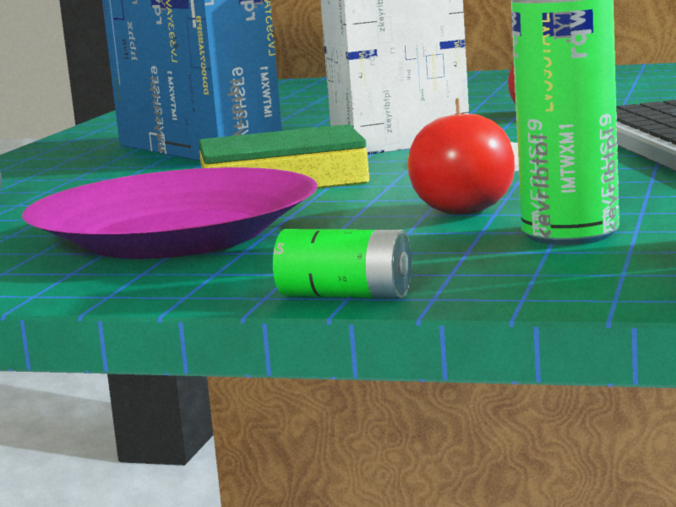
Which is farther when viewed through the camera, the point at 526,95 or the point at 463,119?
the point at 463,119

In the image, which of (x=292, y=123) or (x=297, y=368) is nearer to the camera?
(x=297, y=368)

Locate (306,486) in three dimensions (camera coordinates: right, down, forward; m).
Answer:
(-0.038, 0.280, 1.645)

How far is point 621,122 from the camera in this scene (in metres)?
0.998

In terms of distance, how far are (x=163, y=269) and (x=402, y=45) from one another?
34.9 cm

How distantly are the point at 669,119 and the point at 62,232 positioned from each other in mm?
459

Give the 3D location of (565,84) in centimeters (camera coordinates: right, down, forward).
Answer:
(11.8, -8.7, 70.7)

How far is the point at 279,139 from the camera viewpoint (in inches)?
37.40

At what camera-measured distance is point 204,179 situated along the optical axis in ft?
2.930

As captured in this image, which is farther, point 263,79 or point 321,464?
point 321,464

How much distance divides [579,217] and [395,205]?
163mm

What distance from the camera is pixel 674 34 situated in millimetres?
1388

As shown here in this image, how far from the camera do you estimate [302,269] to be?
2.161ft

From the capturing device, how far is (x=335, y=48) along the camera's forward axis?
3.410ft

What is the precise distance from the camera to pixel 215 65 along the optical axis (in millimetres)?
1022

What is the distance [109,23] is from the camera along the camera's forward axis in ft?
3.714

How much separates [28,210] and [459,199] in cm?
25.6
